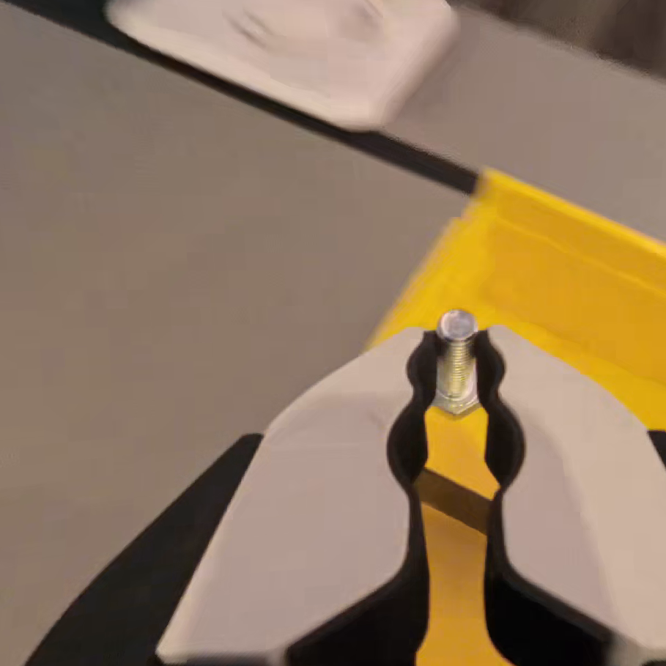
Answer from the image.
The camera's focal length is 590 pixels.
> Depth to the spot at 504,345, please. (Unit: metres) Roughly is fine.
0.11 metres.
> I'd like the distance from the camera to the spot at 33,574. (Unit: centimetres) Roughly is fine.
33 centimetres.
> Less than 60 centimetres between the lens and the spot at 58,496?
Yep.
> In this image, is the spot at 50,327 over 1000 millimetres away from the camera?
Nope.
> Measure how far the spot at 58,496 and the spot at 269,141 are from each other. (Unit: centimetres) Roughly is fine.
27 centimetres.
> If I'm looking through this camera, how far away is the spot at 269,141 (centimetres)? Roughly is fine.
45 centimetres.
